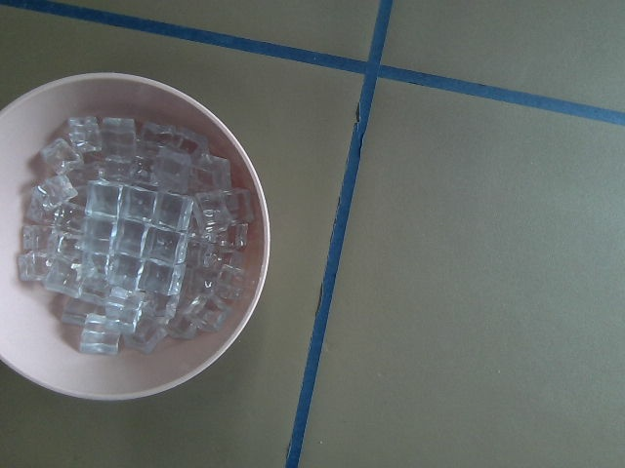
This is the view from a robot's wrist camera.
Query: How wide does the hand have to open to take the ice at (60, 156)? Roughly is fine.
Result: 1 inch.
